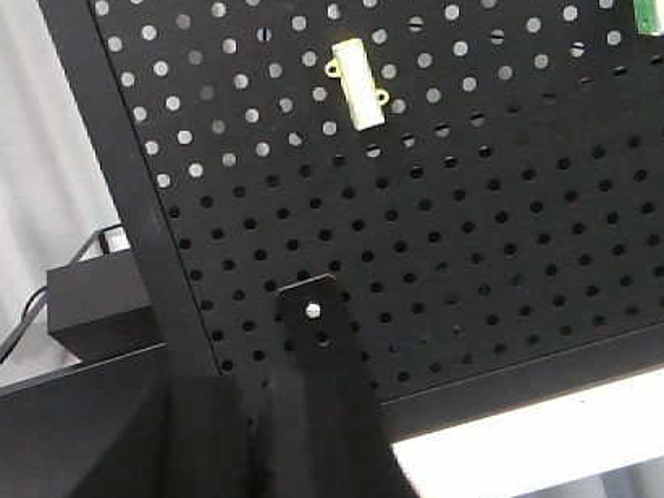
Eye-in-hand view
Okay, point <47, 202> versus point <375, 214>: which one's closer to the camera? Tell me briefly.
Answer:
Point <375, 214>, it seems.
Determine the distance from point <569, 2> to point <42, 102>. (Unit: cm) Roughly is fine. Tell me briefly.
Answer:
Estimated: 95 centimetres.
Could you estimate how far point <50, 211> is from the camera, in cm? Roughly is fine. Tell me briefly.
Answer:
Looks like 113 centimetres.
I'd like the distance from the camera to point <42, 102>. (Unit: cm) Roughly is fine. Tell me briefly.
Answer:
Approximately 113 centimetres.
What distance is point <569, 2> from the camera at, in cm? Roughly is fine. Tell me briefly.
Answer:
It's about 35 centimetres away.
